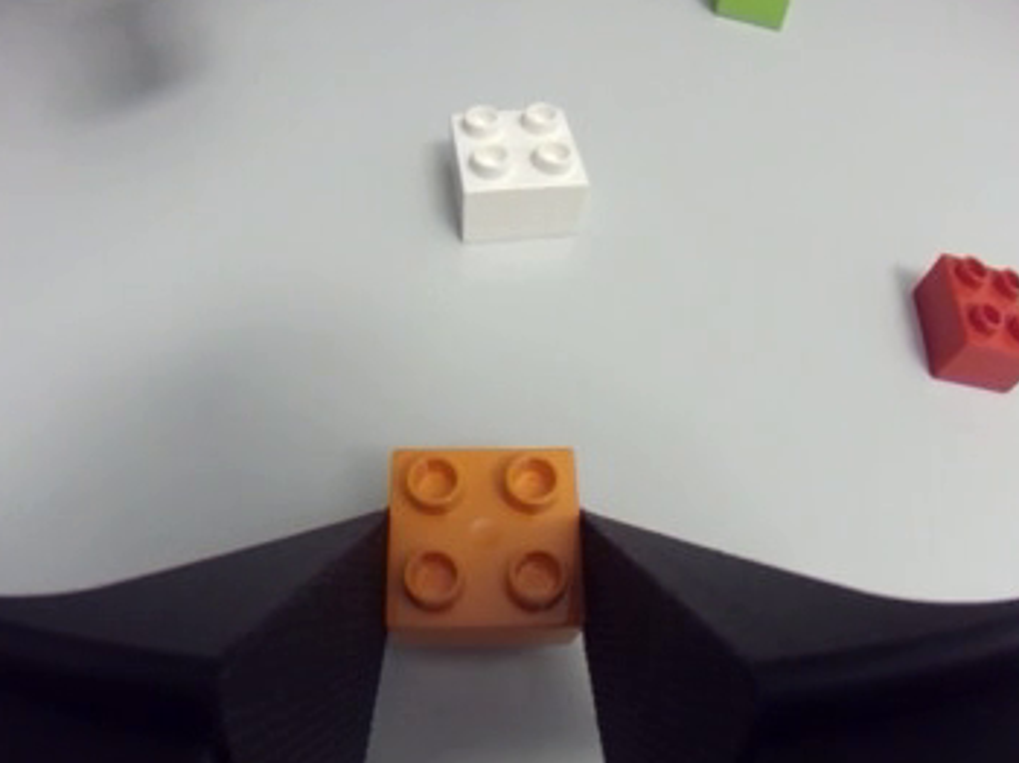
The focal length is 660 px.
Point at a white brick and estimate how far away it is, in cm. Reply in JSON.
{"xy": [522, 167], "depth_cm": 16.0}
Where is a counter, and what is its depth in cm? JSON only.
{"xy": [176, 333], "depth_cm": 15.3}
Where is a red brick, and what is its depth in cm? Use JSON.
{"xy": [979, 321], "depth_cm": 14.2}
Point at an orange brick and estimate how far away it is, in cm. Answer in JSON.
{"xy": [484, 534], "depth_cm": 10.3}
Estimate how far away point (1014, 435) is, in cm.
14.8
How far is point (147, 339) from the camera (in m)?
0.15
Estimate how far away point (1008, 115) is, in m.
0.24
